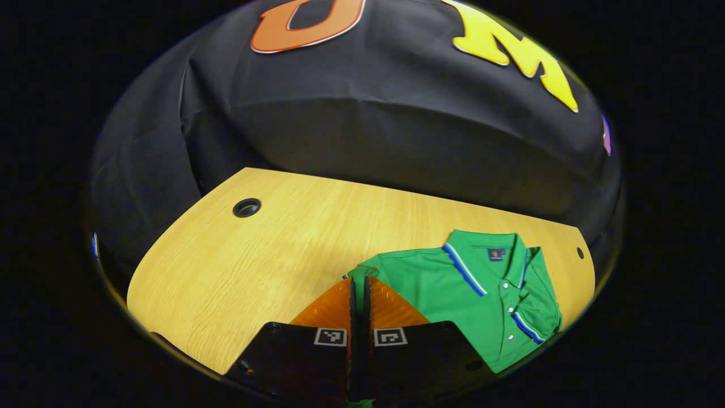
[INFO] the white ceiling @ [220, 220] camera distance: Not visible
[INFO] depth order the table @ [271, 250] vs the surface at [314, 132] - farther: The surface at [314, 132]
